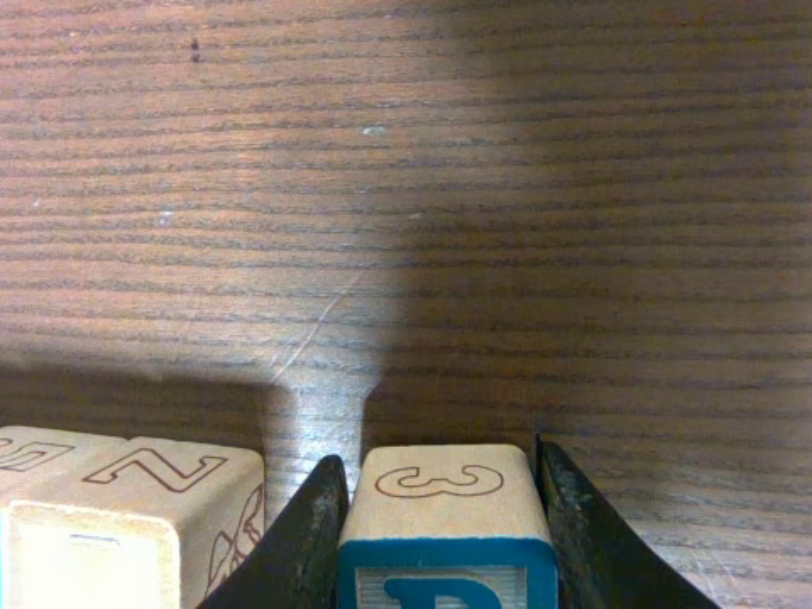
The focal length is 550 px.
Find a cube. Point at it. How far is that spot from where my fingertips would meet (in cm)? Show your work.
Where the fingertips would meet: at (428, 503), depth ≈ 9.5 cm
Cube: at (444, 535), depth ≈ 7.1 cm
Forward = object depth − fingertip depth = 7.1 − 9.5 = -2.4 cm
Right of the fingertips ≈ 0.2 cm
Down from the fingertips ≈ -0.5 cm
Total distance = √(forward² + right² + down²) = √((-2.4)² + 0.2² + (-0.5)²) = 2.5 cm
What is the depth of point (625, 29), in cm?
9.3
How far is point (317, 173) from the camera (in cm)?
10.4
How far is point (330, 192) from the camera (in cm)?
10.4
